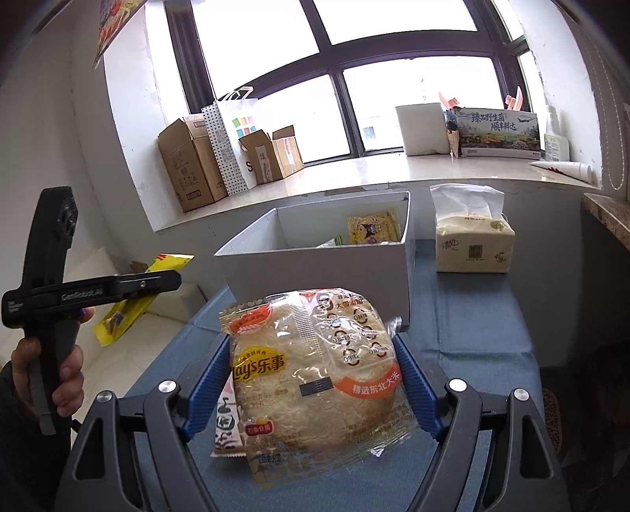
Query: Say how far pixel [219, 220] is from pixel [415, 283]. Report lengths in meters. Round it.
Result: 0.56 m
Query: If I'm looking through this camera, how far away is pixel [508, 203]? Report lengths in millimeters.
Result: 346 mm
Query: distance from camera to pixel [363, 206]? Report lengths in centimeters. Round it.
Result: 43 cm
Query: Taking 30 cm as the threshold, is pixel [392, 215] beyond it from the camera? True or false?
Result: True
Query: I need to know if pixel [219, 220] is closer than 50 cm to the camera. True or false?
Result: False
